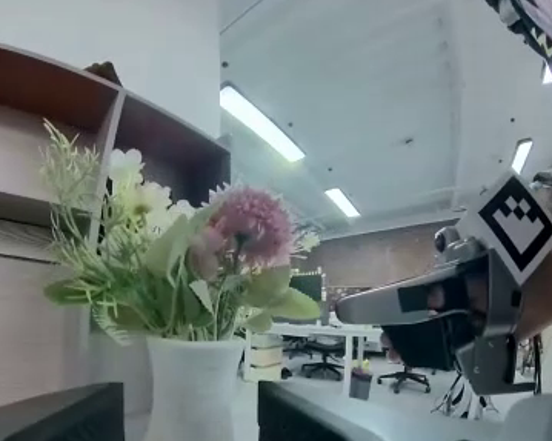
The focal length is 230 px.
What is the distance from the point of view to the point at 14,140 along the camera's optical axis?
0.245 meters

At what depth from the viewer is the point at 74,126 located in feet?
1.079

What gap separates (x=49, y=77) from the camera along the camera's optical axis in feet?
0.778

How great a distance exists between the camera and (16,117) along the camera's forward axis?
0.819 ft

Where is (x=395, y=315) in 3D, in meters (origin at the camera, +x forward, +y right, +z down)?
(0.166, 0.093, 0.066)

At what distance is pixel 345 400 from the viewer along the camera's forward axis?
0.064m

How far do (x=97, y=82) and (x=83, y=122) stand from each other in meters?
0.093

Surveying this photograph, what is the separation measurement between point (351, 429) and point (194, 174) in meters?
0.593

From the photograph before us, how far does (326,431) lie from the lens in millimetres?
47

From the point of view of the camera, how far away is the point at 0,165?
8.61 inches

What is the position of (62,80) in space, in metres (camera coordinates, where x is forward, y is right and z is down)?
(0.252, -0.305, -0.249)

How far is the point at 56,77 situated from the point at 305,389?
1.580 feet

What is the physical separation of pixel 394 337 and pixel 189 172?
53.6 cm

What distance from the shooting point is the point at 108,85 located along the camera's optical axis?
0.979ft

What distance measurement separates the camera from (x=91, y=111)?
1.046 ft

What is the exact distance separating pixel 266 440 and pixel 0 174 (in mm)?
499

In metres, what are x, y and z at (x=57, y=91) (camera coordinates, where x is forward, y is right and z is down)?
(0.261, -0.327, -0.241)
